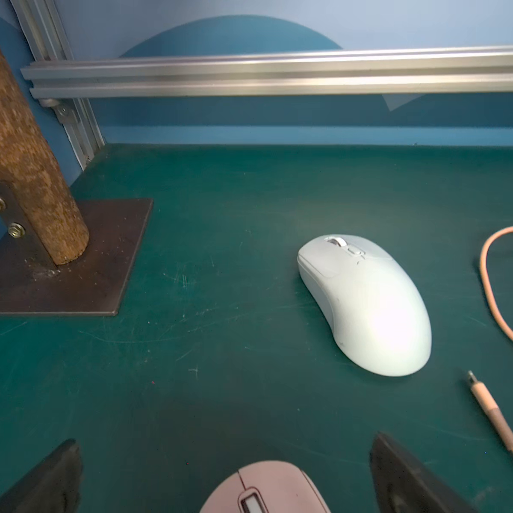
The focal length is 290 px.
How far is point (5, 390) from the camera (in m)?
0.19
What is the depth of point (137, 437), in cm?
16.4
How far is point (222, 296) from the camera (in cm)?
22.3
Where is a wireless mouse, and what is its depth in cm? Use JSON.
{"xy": [364, 293], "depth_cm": 18.8}
